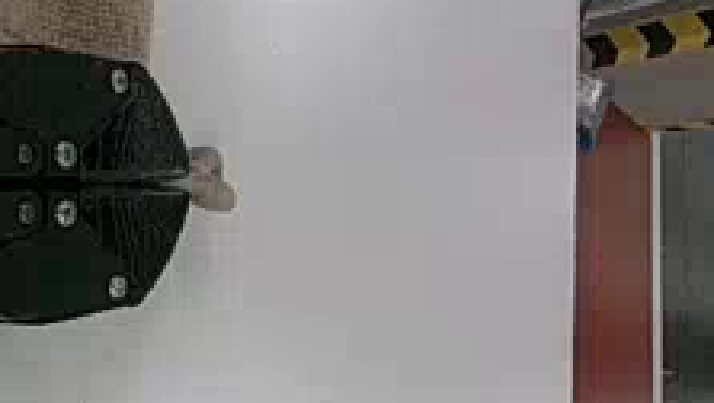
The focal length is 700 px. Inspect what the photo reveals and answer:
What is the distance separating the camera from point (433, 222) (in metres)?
0.330

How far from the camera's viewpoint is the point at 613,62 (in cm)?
227.2

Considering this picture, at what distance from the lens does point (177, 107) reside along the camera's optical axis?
9.14 inches

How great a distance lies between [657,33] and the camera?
2.113 m

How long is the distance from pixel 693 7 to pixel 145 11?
7.051 feet

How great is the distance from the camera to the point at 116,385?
0.689ft

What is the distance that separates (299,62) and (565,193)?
226 millimetres

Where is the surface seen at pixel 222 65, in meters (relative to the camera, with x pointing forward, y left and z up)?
(0.247, 0.046, 0.048)

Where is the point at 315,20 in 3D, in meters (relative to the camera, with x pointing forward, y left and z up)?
(0.283, 0.016, 0.074)

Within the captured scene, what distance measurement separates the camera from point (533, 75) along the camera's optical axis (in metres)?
0.416

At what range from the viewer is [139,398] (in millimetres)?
214

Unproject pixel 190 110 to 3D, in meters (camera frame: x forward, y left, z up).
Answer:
(0.235, 0.055, 0.030)

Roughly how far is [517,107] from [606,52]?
2.048 m

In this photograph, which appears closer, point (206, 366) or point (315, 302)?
point (206, 366)

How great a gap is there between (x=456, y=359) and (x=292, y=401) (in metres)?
0.103

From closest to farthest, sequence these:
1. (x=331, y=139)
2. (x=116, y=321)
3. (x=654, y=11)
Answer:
(x=116, y=321), (x=331, y=139), (x=654, y=11)

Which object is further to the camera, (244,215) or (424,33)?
(424,33)

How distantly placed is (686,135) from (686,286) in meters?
0.776

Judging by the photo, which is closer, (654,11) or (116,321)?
(116,321)

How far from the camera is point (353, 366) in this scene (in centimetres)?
28.2

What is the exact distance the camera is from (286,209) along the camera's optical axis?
263 mm

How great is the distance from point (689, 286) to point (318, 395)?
339.7 cm

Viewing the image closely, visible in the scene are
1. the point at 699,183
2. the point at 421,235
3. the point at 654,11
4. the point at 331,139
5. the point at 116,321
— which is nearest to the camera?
the point at 116,321
